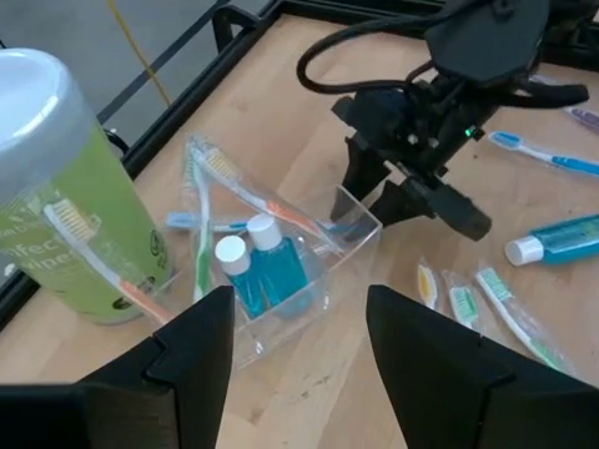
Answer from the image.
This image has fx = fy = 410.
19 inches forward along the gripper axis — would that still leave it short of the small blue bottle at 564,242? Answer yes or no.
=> no
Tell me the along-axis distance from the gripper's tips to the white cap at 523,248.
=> about 8.7 inches
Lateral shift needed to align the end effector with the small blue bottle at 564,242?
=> right: 9.9 inches
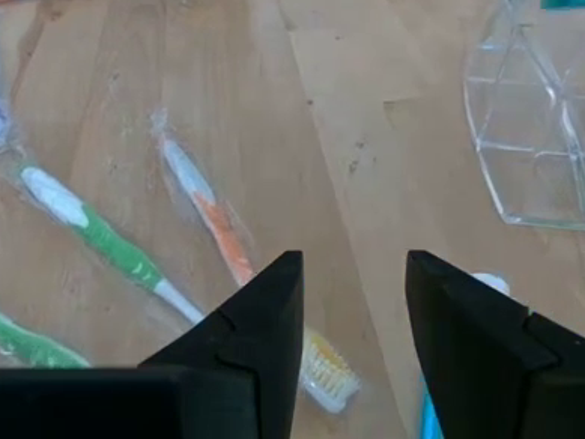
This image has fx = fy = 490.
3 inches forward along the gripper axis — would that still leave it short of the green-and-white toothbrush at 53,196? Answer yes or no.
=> yes
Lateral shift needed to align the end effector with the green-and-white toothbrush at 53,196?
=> left: 5.4 inches
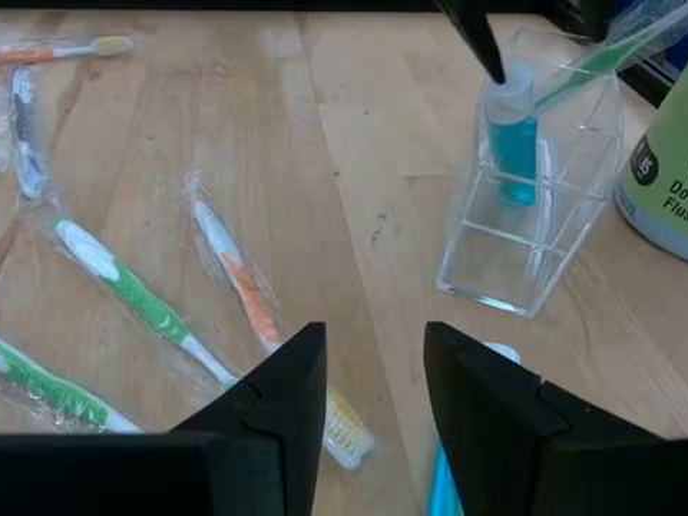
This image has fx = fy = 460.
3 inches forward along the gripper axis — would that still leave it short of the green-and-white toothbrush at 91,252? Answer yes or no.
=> yes
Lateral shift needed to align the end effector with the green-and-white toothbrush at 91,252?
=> left: 5.3 inches
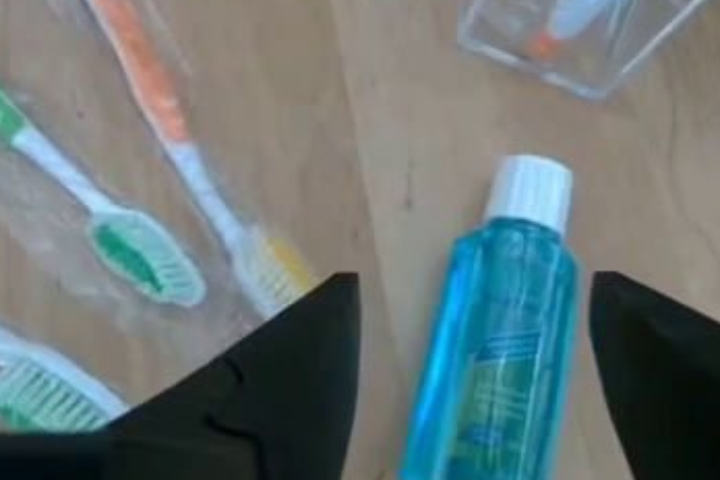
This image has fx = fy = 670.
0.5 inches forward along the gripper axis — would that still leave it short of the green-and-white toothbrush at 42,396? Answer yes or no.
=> yes
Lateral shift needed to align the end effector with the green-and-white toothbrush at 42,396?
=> left: 3.7 inches
